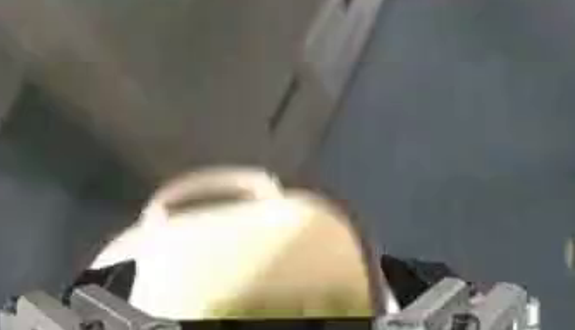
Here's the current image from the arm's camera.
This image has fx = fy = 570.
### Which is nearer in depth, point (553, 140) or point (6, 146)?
point (553, 140)

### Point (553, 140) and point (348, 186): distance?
197 mm

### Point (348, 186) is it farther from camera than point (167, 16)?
yep

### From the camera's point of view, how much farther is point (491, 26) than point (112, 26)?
192 mm

